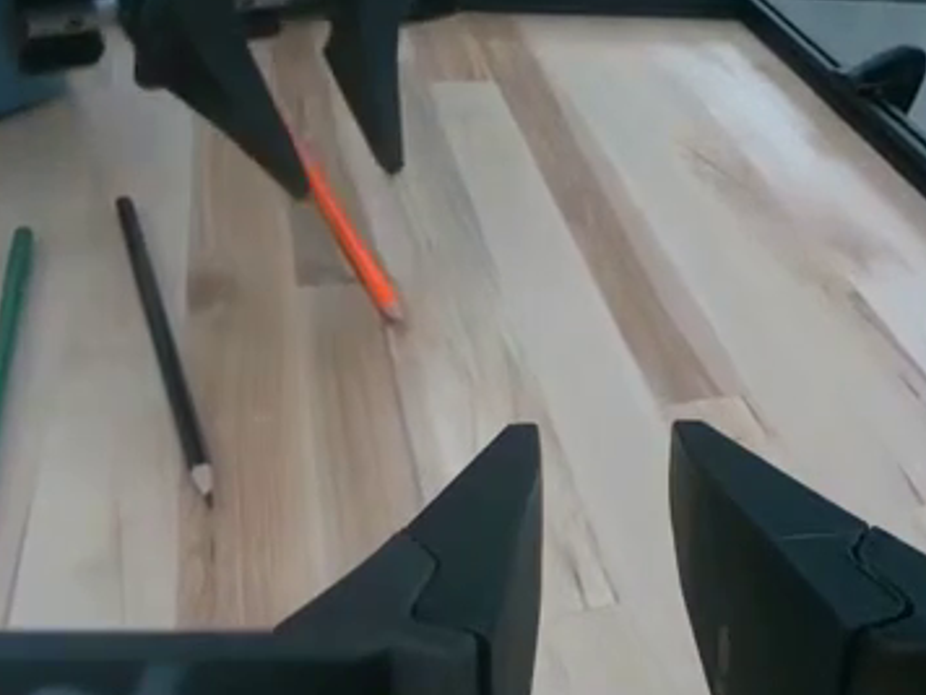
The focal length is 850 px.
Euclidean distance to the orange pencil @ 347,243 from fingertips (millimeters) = 290
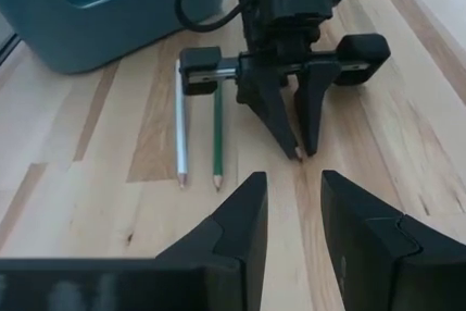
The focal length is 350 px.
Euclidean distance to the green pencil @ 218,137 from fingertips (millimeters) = 210
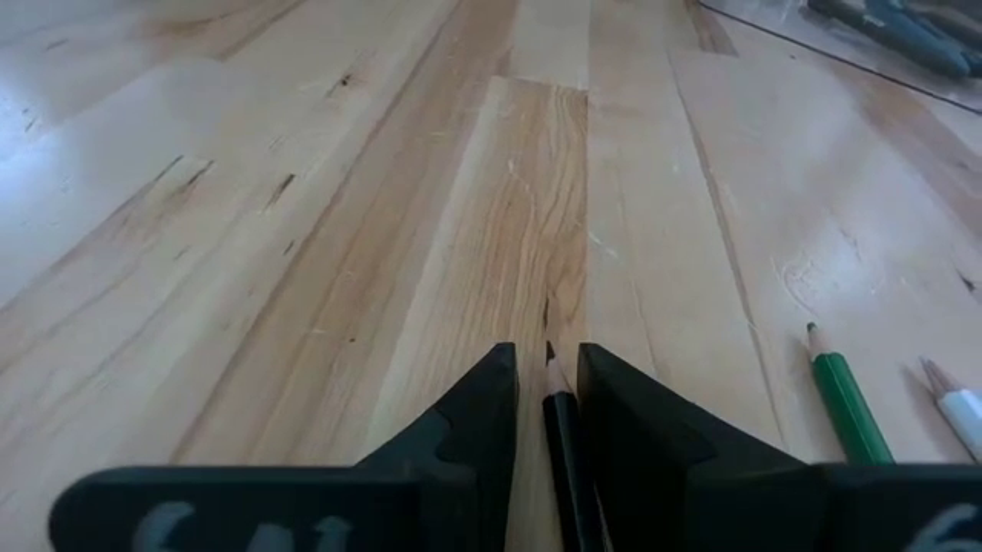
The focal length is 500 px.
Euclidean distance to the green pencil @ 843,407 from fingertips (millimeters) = 74
